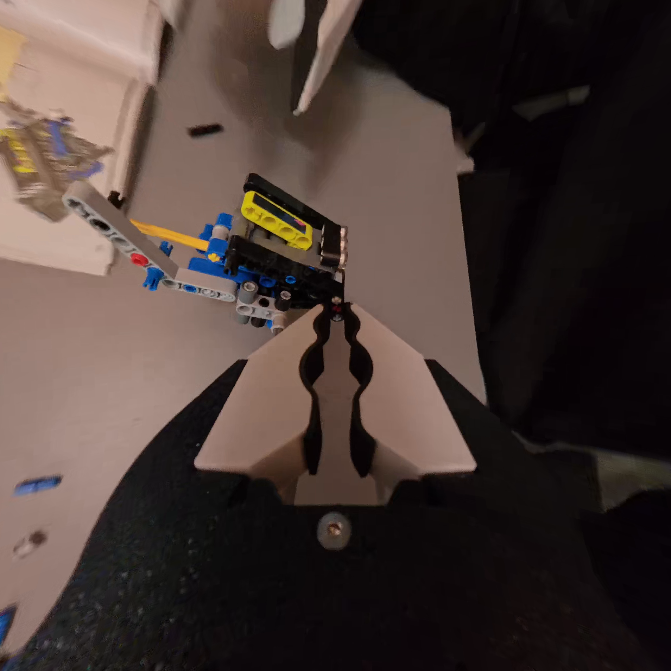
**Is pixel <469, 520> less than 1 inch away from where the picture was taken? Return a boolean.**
False

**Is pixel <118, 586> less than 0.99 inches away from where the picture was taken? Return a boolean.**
False

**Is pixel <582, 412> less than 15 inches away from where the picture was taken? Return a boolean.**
True

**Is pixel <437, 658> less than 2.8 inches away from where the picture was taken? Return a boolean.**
True

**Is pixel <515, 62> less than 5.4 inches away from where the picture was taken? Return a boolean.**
False

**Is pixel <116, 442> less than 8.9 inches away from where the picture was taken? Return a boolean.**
True

